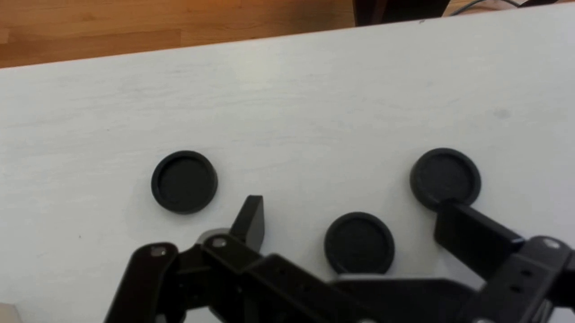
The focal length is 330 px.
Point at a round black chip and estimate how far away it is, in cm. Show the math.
Location: (444, 177)
Endpoints: (410, 184), (478, 172)
Size in pixels = √((478 - 410)² + (184 - 172)²) = 69 px
Physical size ≈ 3.2 cm
Distance from the camera = focal length · physical size / size in pixels = 330 · 3.2 / 69 = 15.3 cm
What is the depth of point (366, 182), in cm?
16.3
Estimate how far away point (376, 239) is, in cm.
14.8
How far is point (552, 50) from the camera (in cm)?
17.8
